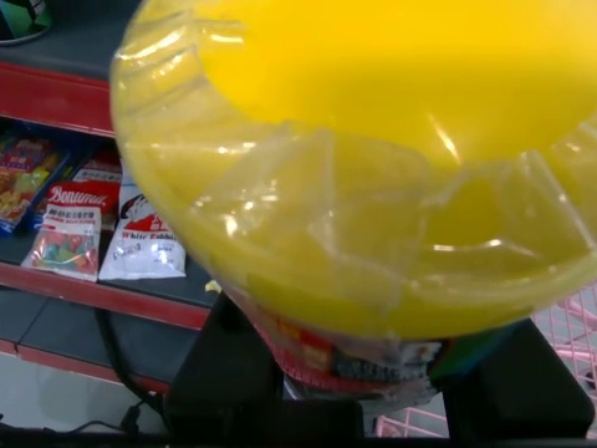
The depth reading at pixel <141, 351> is 40.0 inches.
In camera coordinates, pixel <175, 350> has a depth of 40.0 inches.
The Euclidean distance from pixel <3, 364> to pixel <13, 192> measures 23.3 inches.
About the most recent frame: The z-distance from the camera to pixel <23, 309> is 42.4 inches.
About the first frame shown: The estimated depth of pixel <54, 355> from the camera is 40.3 inches.
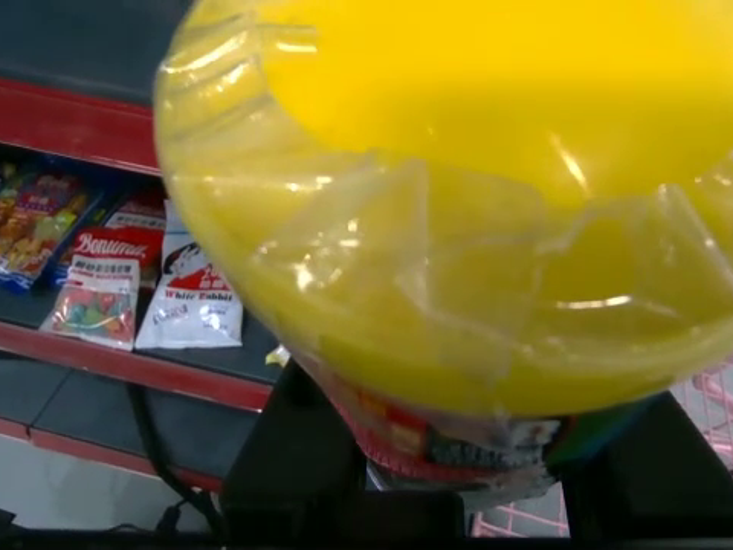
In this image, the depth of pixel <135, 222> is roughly 30.1 inches.
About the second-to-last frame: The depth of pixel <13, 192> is 28.9 inches.
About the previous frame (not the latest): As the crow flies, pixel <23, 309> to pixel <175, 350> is 16.5 inches.
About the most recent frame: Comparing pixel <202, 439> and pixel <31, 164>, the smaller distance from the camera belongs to pixel <31, 164>.
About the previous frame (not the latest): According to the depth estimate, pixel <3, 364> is 42.3 inches from the camera.
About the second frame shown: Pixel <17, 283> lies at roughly 28.2 inches from the camera.
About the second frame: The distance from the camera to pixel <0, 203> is 31.1 inches.
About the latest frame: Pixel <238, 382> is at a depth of 26.1 inches.
